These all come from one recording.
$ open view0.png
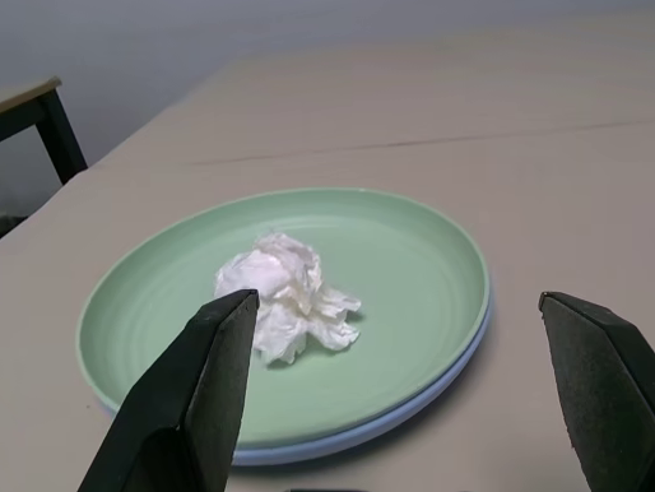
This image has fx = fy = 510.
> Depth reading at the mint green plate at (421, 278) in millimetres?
Relative to the camera, the mint green plate at (421, 278) sits at a depth of 248 millimeters.
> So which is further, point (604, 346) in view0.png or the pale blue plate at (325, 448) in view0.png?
Of point (604, 346) in view0.png and the pale blue plate at (325, 448) in view0.png, the more remote from the camera is the pale blue plate at (325, 448) in view0.png.
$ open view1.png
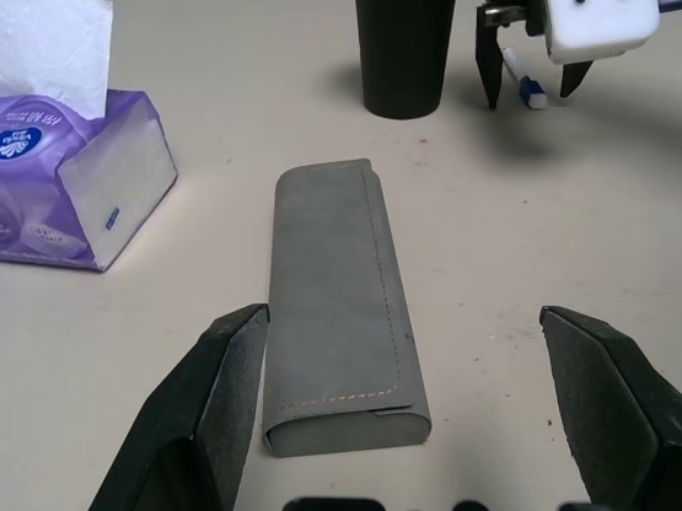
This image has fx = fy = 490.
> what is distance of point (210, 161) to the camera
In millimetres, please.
Point (210, 161) appears at a camera distance of 328 millimeters.
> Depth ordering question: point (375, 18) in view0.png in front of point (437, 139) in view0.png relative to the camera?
No.
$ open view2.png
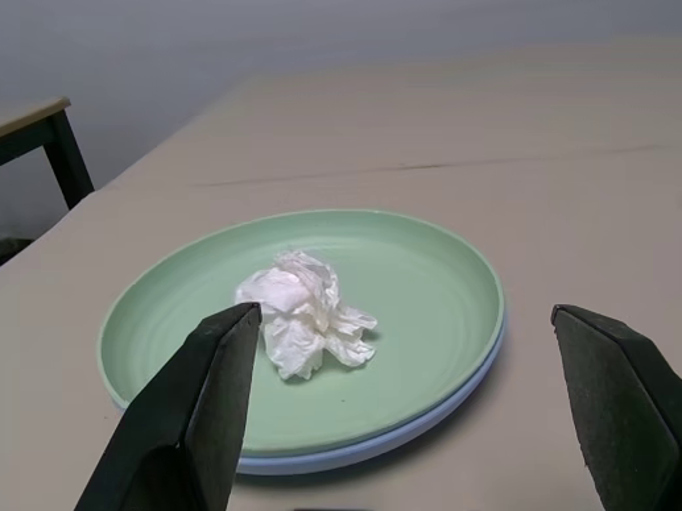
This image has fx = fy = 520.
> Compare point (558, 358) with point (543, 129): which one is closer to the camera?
Checking point (558, 358) against point (543, 129), the one with less depth is point (558, 358).
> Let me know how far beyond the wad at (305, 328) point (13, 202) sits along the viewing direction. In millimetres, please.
The depth of point (13, 202) exceeds that of the wad at (305, 328) by 1627 millimeters.
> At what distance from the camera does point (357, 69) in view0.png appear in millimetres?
The picture puts point (357, 69) in view0.png at a depth of 749 millimeters.
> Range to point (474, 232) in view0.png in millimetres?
Point (474, 232) in view0.png lies at roughly 308 millimeters from the camera.
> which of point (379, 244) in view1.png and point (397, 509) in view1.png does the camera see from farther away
Of point (379, 244) in view1.png and point (397, 509) in view1.png, the one sitting further away is point (379, 244) in view1.png.
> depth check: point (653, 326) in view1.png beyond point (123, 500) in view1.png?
Yes.
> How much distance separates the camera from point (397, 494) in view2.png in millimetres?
Point (397, 494) in view2.png has a depth from the camera of 184 millimeters.
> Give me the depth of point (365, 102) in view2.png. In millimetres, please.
As far as I can tell, point (365, 102) in view2.png is 733 millimeters from the camera.
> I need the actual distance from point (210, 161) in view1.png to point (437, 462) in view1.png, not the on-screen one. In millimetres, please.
Point (210, 161) in view1.png and point (437, 462) in view1.png sit about 243 millimeters from each other.
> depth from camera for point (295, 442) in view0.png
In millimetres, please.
The depth of point (295, 442) in view0.png is 168 millimeters.
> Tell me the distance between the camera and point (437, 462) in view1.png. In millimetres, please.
The depth of point (437, 462) in view1.png is 169 millimeters.
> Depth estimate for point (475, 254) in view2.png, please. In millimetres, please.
The depth of point (475, 254) in view2.png is 267 millimeters.
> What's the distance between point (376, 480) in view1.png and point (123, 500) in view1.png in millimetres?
The distance of point (376, 480) in view1.png from point (123, 500) in view1.png is about 120 millimeters.
